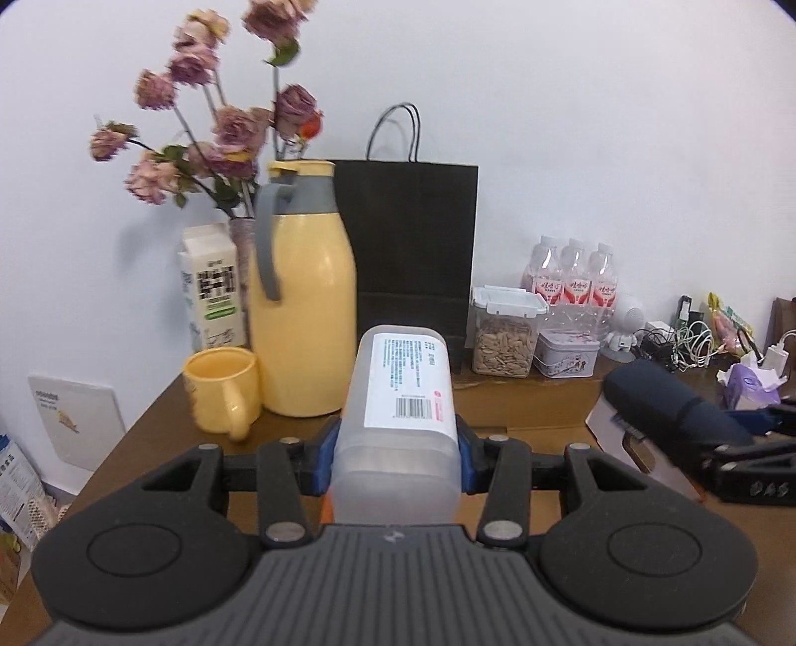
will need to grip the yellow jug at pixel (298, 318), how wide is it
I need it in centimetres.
13.0cm

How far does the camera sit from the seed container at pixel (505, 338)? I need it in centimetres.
55.6cm

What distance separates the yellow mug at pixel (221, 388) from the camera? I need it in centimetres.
37.7cm

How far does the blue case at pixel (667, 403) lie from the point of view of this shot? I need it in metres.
0.193m

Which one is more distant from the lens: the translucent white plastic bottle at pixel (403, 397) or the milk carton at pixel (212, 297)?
The milk carton

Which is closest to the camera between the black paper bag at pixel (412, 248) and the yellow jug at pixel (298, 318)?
The yellow jug

